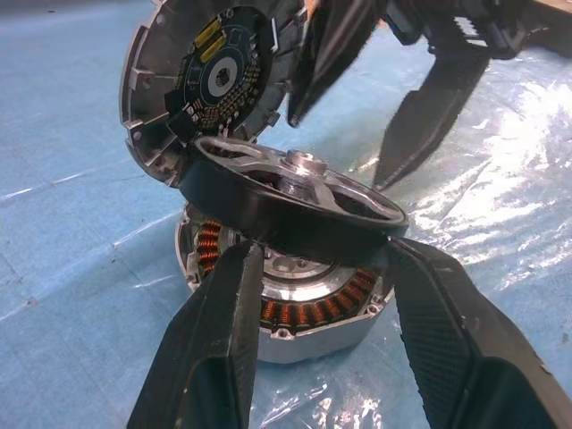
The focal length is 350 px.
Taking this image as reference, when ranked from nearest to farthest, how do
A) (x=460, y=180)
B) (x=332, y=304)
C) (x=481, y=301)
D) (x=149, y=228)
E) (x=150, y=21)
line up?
(x=481, y=301)
(x=150, y=21)
(x=332, y=304)
(x=149, y=228)
(x=460, y=180)

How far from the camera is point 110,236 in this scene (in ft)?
0.561

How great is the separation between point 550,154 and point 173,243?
293mm

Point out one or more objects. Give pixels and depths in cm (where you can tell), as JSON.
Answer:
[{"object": "spoked rotor", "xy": [295, 191]}, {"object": "motor housing", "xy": [313, 313], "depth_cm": 13.6}, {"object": "lid", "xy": [209, 84], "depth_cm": 12.3}]

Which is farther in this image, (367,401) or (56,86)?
(56,86)

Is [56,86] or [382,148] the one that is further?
[56,86]

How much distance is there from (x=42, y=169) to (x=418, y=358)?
0.705 ft

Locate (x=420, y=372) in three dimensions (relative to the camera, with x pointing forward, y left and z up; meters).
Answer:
(0.080, -0.031, -0.036)

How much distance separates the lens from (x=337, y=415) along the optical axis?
12.8cm

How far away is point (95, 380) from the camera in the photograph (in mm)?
125

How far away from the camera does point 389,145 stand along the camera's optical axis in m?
0.160

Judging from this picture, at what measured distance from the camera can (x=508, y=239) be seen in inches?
7.95

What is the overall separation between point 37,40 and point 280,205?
354 millimetres

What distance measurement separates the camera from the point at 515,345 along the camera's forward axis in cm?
6.1

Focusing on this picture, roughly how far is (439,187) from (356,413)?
0.154m

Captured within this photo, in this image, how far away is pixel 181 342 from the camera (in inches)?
2.52

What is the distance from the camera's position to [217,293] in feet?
0.241

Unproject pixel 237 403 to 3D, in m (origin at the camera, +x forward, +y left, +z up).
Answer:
(0.066, 0.009, -0.036)
